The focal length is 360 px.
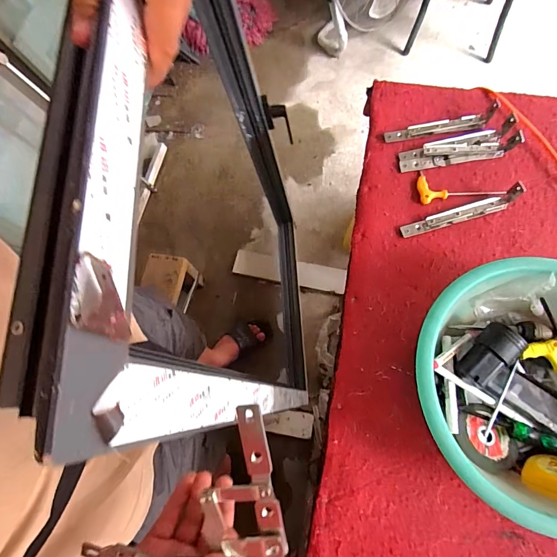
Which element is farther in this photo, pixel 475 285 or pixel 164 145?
pixel 164 145

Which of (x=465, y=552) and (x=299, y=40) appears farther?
(x=299, y=40)

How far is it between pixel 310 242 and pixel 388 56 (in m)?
1.086

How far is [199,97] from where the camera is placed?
188.3 cm

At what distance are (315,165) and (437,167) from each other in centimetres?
105.7

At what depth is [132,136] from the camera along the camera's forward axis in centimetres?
23.6

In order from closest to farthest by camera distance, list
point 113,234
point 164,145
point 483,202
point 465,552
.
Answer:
1. point 113,234
2. point 465,552
3. point 483,202
4. point 164,145

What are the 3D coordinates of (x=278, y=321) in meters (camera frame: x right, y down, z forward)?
(-0.001, 0.169, 1.424)

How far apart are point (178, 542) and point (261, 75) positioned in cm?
200.1

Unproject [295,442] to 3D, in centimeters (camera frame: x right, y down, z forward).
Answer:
(6.2, 59.0, 130.4)

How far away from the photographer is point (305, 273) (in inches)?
57.70

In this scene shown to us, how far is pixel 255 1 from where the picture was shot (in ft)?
6.314

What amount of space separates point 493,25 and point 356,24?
2.443 feet

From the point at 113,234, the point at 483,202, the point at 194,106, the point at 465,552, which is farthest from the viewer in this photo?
the point at 194,106

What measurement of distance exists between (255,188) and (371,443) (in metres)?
1.331

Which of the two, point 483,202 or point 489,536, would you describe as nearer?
point 489,536

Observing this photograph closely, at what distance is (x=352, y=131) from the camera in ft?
5.563

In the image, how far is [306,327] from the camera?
1.407 metres

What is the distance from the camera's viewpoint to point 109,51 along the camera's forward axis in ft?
0.735

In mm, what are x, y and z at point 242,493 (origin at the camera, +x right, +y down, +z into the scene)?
(-28, 171, 287)

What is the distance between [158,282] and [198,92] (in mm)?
1157

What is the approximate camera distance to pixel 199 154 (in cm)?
171.6

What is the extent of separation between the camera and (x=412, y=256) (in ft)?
1.992
